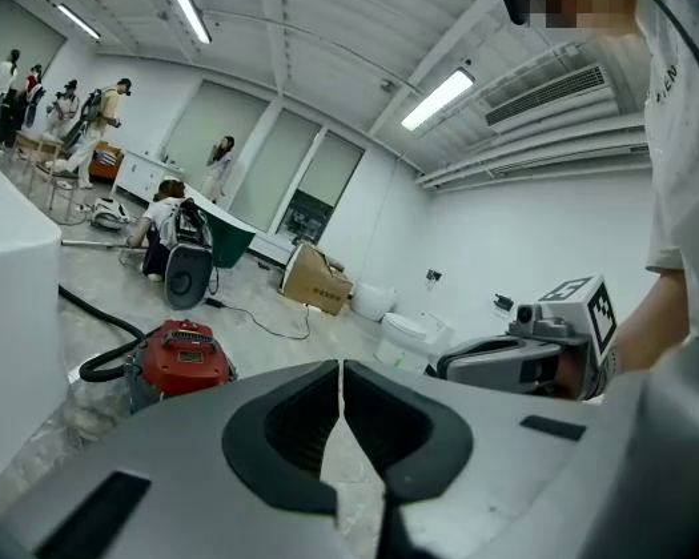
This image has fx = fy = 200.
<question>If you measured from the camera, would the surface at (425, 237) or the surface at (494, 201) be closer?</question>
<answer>The surface at (494, 201).</answer>
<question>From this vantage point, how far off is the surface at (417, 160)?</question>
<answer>3.17 m.</answer>
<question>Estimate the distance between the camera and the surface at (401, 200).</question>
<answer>3.48 m.</answer>
